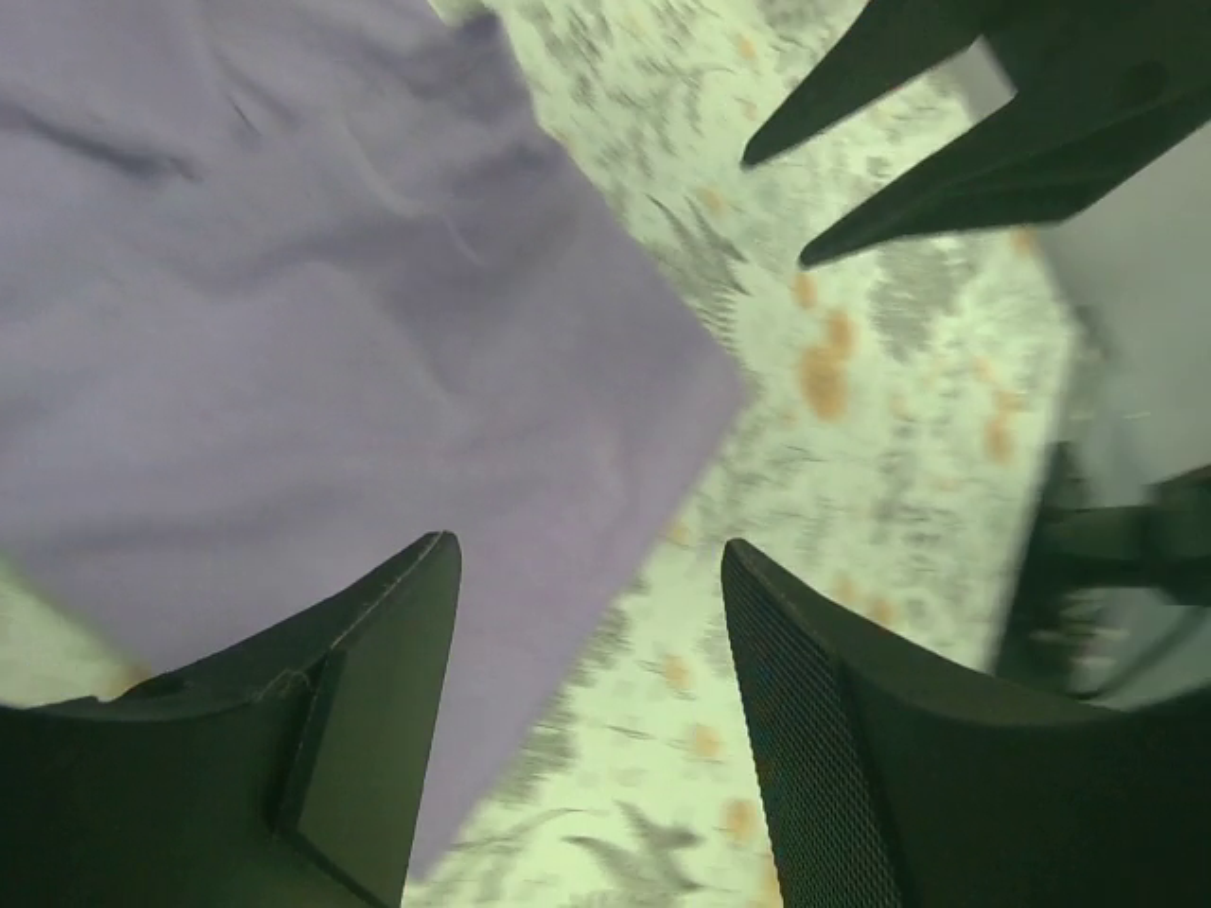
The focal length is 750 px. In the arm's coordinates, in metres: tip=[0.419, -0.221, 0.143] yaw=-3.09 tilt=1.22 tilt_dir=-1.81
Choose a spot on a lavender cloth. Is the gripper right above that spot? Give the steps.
Lavender cloth: pixel (330, 320)
Spot straight below the gripper: (358, 586)
Error right in the image: about -0.018 m
Error up in the image: about 0.088 m
Image right, in the arm's axes = (cos(yaw), sin(yaw)) = (cos(-3.09), sin(-3.09)) = (-0.999, -0.052)
Image up, in the arm's axes = (-sin(yaw), cos(yaw)) = (0.052, -0.999)
Move = error right * image right + error up * image up = -0.018 * (-0.999, -0.052) + 0.088 * (0.052, -0.999) = (0.023, -0.087) m
Target = tip + move = (0.419, -0.221) + (0.023, -0.087) = (0.442, -0.308) m
Distance to move = sqrt(0.023^2 + (-0.087)^2) = 0.090 m
Lined up (within 0.02 m)? 0.090 >= 0.02, so no
